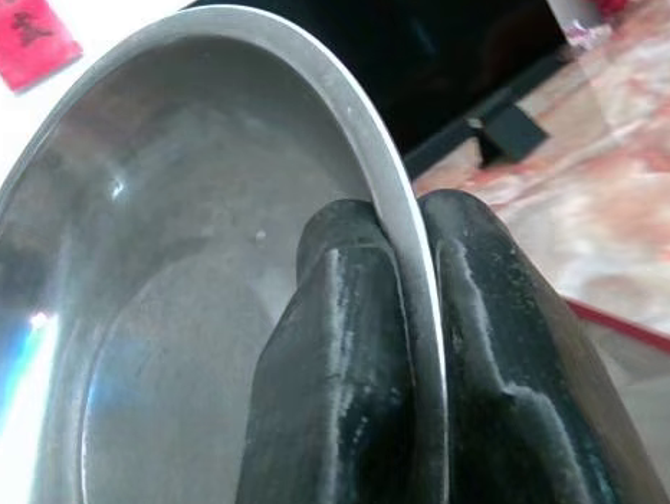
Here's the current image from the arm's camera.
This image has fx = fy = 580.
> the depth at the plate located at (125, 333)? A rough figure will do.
18 cm.
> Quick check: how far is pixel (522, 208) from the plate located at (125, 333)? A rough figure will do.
55 cm.
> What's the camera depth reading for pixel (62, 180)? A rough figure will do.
19 cm.
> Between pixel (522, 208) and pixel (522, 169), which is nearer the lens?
Pixel (522, 208).
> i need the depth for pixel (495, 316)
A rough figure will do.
6 cm.
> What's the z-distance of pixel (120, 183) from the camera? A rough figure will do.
18 cm.
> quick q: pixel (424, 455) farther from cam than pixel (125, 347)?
No.
